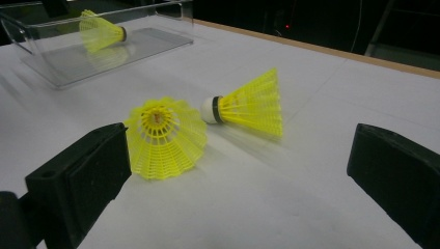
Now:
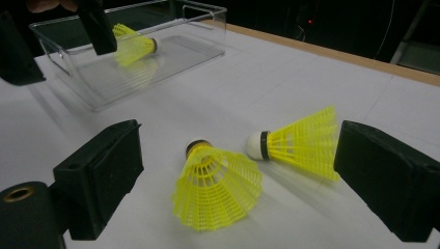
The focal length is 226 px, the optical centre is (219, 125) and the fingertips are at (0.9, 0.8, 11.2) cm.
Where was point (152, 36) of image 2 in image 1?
[121, 25]
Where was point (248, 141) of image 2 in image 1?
[202, 106]
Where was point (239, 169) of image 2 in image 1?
[188, 125]
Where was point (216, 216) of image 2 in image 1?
[166, 168]
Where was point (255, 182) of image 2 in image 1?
[202, 133]
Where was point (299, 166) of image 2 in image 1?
[247, 124]
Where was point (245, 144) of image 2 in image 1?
[200, 109]
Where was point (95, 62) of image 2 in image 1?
[63, 49]
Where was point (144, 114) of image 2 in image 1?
[109, 90]
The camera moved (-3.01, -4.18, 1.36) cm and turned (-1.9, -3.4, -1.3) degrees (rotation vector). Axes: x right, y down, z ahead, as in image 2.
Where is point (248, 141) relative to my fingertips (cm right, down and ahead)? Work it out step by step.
Same point in image 1: (202, 106)
Lens distortion: small
With the camera's turn undone = (202, 106) rotated by (1.9, 3.4, 1.3) degrees = (216, 98)
Parallax in y = 98 − 141 = -43 px
Pixels from centre = 98 − 125 = -27 px
Depth = (focal length × move down − pixels from centre × move ahead) ÷ parallax = (226 × (-4.18) − (-27) × 1.36) ÷ (-43) = (-944.68 − (-36.72)) ÷ (-43) = -907.96 ÷ (-43) = 21.1 cm
Right of the camera = (x − centre x) × depth ÷ focal length = (248 − 219) × 21.1 ÷ 226 = 2.7 cm
Down from the camera = (y − centre y) × depth ÷ focal length = (141 − 125) × 21.1 ÷ 226 = 1.5 cm
From the fingertips = (right, down, depth) − fingertips = (2.7, 1.5, 21.1) − (0.9, 0.8, 11.2) = (1.8, 0.7, 9.9) cm
Between the fingers? no
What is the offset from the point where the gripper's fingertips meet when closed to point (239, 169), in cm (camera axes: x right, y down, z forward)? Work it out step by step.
Same point in image 1: (188, 125)
Lens distortion: small
With the camera's turn undone = (188, 125) rotated by (1.9, 3.4, 1.3) degrees = (202, 117)
Parallax in y = 117 − 169 = -52 px
Pixels from centre = 117 − 125 = -8 px
Depth = (focal length × move down − pixels from centre × move ahead) ÷ parallax = (226 × (-4.18) − (-8) × 1.36) ÷ (-52) = (-944.68 − (-10.88)) ÷ (-52) = -933.8 ÷ (-52) = 18.0 cm
Right of the camera = (x − centre x) × depth ÷ focal length = (239 − 219) × 18.0 ÷ 226 = 1.6 cm
Down from the camera = (y − centre y) × depth ÷ focal length = (169 − 125) × 18.0 ÷ 226 = 3.5 cm
From the fingertips = (right, down, depth) − fingertips = (1.6, 3.5, 18.0) − (0.9, 0.8, 11.2) = (0.7, 2.7, 6.8) cm
Between the fingers? no
